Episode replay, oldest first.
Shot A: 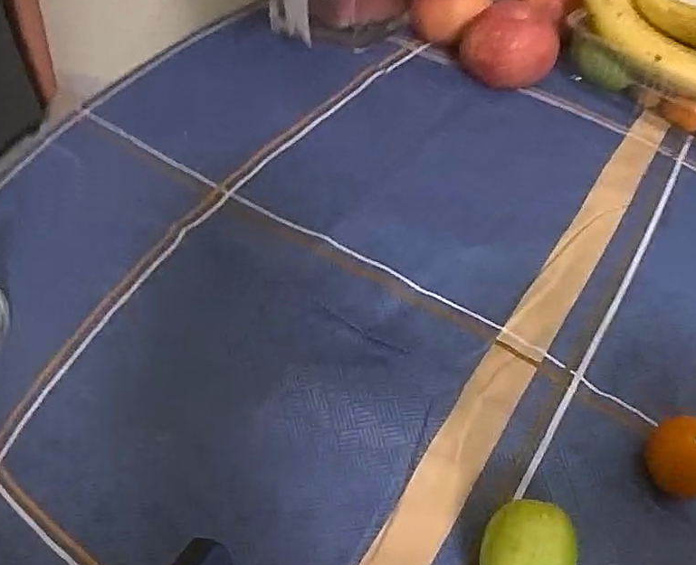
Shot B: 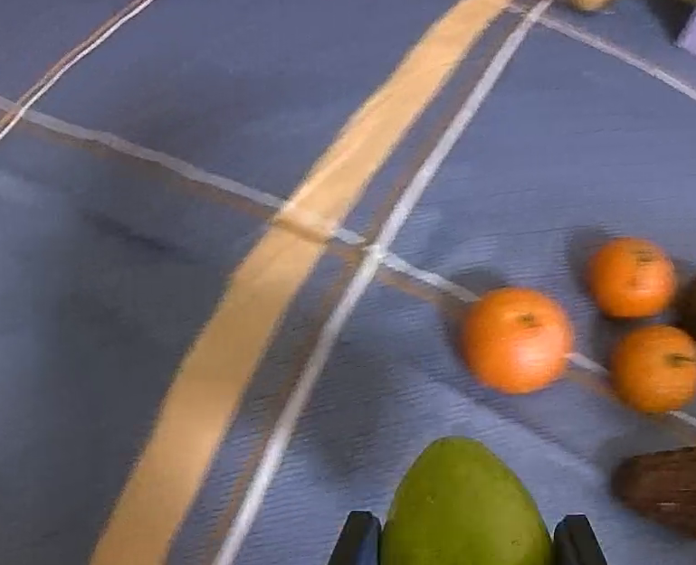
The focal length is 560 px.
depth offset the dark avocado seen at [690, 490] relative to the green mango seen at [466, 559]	6.5 centimetres
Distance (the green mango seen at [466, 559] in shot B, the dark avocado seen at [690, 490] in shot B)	12.0 centimetres
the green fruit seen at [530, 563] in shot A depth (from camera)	17.7 centimetres
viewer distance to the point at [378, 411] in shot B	19.8 centimetres
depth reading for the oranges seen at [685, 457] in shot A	20.2 centimetres
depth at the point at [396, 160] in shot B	25.8 centimetres
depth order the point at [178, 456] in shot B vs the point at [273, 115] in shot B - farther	The point at [273, 115] in shot B
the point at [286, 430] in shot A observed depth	25.1 centimetres
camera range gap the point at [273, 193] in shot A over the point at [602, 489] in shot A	12.9 centimetres
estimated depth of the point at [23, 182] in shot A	38.9 centimetres
